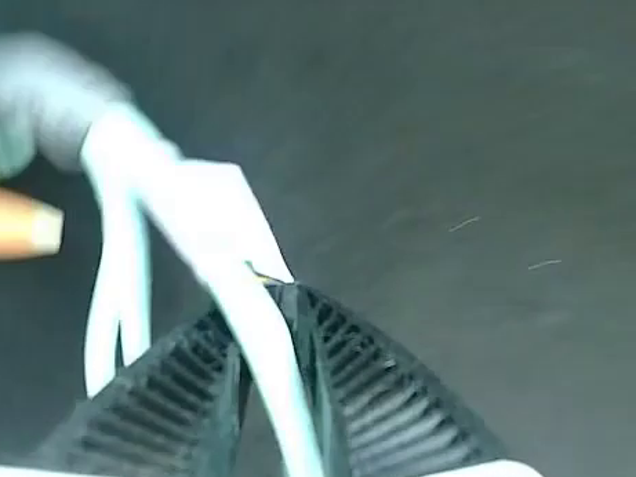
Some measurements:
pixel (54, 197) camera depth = 17.6 cm.
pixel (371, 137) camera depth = 19.4 cm.
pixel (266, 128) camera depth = 18.5 cm.
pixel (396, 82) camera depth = 19.4 cm.
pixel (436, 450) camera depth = 8.8 cm.
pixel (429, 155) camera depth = 20.0 cm.
